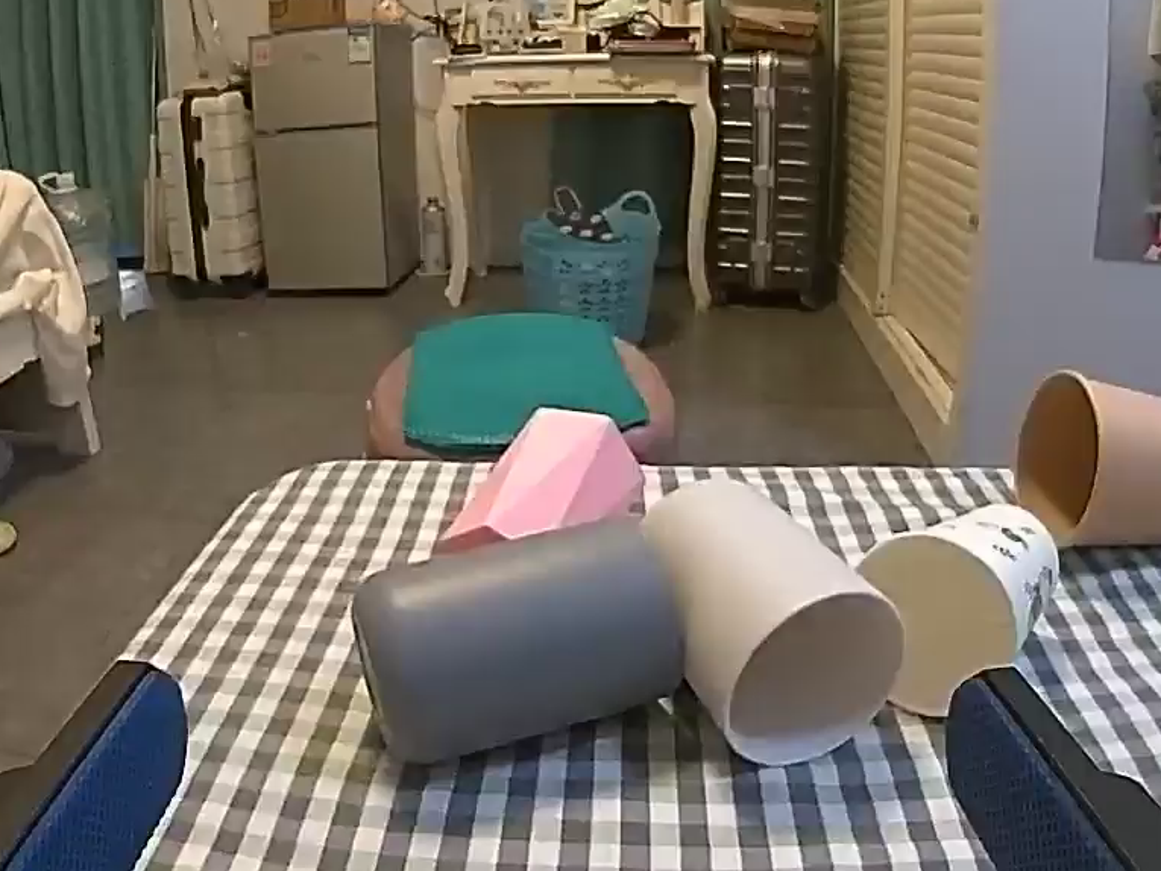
1. Cutting away the image from the bottom up, is the white cup at (794, 653) gone before the tan cup at (1114, 468)?
[A] no
[B] yes
B
2. Suppose the left side of the image were blacked out. Would the white cup at (794, 653) be hidden?
[A] no
[B] yes
A
3. False or true: from the camera, it is false that the tan cup at (1114, 468) is right of the grey cup at (524, 639)?
[A] true
[B] false
B
4. Is the strip of image to the left of the tan cup at (1114, 468) narrower than the strip to its right?
[A] no
[B] yes
A
